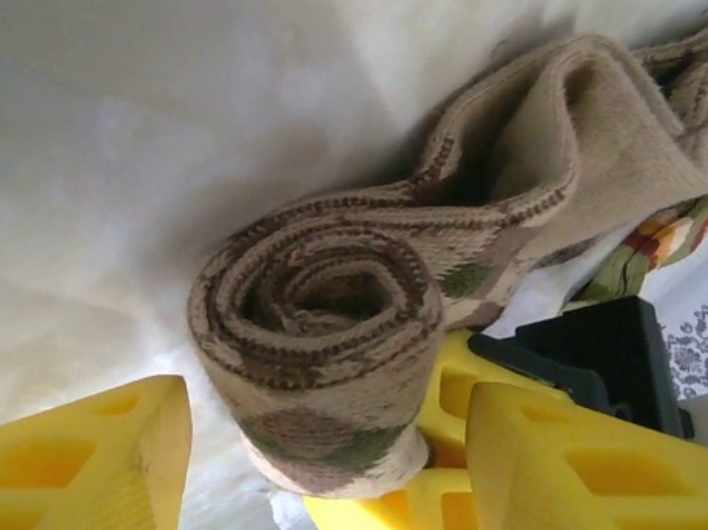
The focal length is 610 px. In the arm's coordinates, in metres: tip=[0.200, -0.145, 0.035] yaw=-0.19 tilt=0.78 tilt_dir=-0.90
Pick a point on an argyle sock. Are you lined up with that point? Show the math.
Argyle sock: pixel (320, 339)
Going straight down, the gripper lands at: (329, 409)
Error right in the picture ≈ 0.000 m
Error up in the picture ≈ 0.020 m
Picture right, in the arm's axes = (cos(yaw), sin(yaw)) = (cos(-0.19), sin(-0.19)) = (0.982, -0.189)
Picture up, in the arm's axes = (-sin(yaw), cos(yaw)) = (0.189, 0.982)
Move = error right × picture right + error up × picture up = 0.000 × (0.982, -0.189) + 0.020 × (0.189, 0.982) = (0.004, 0.020) m
Target = tip + move = (0.200, -0.145) + (0.004, 0.020) = (0.204, -0.125) m
Length of the move = √(0.004² + 0.020²) = 0.02040 m
Lined up (within 0.02 m)? 0.02040 ≥ 0.02, so no
